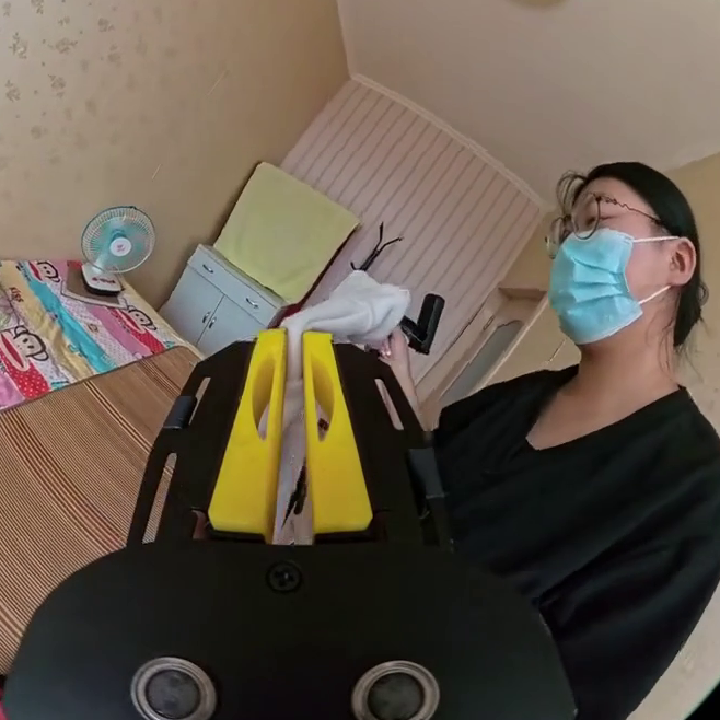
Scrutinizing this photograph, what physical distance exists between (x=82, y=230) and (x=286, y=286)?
5.426 ft

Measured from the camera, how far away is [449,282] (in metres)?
2.925

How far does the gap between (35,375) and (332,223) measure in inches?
91.33

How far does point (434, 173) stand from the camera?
2.705 m

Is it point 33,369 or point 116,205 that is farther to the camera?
point 116,205

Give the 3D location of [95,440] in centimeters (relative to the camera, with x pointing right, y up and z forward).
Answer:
(-82.1, -27.9, 72.6)

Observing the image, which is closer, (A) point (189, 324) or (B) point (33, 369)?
(B) point (33, 369)

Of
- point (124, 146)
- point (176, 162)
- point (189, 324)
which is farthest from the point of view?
point (189, 324)

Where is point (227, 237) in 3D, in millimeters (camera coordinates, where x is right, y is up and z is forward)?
(-1171, 1098, 2449)

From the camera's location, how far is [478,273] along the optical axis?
2905mm

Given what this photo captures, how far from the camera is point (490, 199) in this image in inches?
108.28

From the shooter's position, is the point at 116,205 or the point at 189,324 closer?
the point at 116,205

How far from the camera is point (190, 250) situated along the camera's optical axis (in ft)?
7.587

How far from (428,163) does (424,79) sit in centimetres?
83.7

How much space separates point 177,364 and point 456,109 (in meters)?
3.073

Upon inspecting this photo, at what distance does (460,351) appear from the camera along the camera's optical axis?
3.094 metres

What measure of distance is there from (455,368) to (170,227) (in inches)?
113.45

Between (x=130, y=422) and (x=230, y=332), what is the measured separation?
5.294 feet

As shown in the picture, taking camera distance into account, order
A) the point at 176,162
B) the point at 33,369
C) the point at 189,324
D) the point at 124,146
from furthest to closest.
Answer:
the point at 189,324, the point at 176,162, the point at 124,146, the point at 33,369

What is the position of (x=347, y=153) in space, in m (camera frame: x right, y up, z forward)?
(-0.052, 2.040, 2.660)

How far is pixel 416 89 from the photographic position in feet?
7.309

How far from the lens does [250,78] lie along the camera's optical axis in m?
1.483

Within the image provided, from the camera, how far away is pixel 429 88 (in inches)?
83.67
